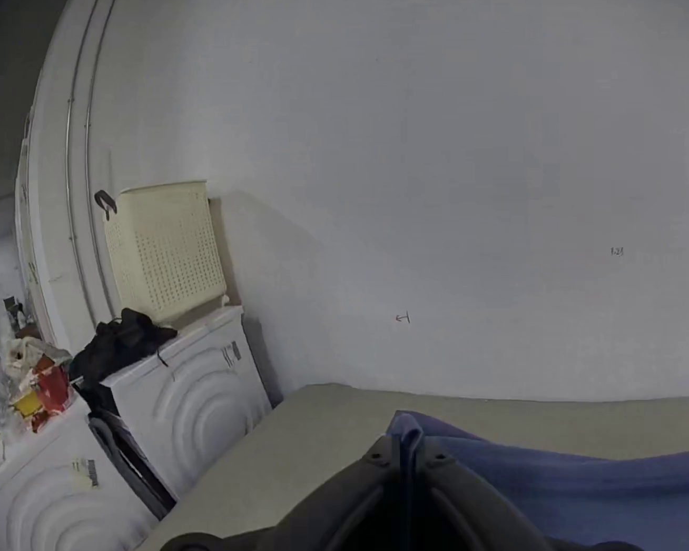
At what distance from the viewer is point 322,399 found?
0.991m

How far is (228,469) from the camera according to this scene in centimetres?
70.8

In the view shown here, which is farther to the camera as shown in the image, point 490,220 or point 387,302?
point 387,302

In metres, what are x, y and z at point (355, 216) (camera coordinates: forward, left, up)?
(0.904, -0.029, 0.181)

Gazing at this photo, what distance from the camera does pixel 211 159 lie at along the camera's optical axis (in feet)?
3.744

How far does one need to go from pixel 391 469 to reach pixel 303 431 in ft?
2.864

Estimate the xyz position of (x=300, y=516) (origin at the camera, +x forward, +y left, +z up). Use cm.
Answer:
(5.9, 1.5, -5.9)

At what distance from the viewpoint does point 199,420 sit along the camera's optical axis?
84.2cm

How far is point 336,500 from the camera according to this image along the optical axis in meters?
0.065

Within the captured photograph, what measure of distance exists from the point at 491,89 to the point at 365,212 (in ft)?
1.645

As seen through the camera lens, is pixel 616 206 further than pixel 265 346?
No

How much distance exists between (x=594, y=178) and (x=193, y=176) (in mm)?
1468

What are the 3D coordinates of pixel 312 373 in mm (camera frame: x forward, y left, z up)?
(1154, 139, -387)

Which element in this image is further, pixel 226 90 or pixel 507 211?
pixel 226 90

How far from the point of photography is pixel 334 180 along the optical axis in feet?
2.983

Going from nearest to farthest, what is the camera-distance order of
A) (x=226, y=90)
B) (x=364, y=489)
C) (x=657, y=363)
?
(x=364, y=489) < (x=657, y=363) < (x=226, y=90)

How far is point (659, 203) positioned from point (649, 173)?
0.085m

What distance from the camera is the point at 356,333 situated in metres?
1.005

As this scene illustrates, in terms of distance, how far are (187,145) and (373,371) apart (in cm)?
126.3

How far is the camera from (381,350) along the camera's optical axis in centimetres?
97.6

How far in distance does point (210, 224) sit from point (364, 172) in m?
0.631

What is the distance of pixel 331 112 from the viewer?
0.857m

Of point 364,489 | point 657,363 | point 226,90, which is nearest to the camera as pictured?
point 364,489
